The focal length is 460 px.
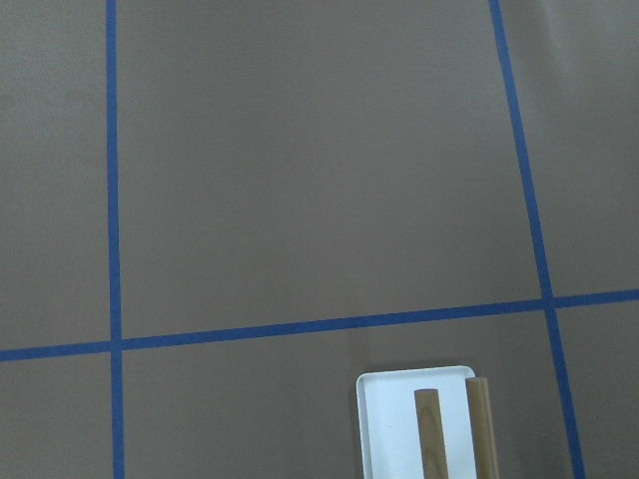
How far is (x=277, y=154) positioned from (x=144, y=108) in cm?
14.3

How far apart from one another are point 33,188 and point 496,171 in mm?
454

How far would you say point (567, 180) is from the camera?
0.451m

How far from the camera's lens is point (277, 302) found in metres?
0.433

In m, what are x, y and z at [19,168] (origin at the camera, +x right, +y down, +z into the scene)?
(-0.298, -0.073, 0.458)

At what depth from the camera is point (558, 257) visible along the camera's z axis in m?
0.438

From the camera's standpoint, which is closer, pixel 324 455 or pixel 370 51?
pixel 324 455

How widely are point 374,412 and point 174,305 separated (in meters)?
0.208

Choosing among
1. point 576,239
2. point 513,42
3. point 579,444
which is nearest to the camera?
point 579,444

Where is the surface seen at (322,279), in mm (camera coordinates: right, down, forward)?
(3, 35, 437)

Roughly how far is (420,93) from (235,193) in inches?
8.32

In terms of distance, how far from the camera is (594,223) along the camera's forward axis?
0.443 meters

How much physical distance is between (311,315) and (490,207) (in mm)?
201

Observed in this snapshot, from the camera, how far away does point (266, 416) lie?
41.6 centimetres

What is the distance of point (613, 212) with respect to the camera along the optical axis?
1.458 ft

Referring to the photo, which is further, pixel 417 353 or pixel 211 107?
pixel 211 107

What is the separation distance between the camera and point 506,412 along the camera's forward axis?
1.359 ft

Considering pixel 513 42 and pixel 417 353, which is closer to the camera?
pixel 417 353

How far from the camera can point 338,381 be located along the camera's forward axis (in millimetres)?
420

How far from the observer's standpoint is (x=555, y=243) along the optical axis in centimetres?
44.0

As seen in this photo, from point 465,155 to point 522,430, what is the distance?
10.21 inches

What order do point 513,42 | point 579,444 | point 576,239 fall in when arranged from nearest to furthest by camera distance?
1. point 579,444
2. point 576,239
3. point 513,42

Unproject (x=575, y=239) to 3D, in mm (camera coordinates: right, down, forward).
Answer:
(243, -3, 440)
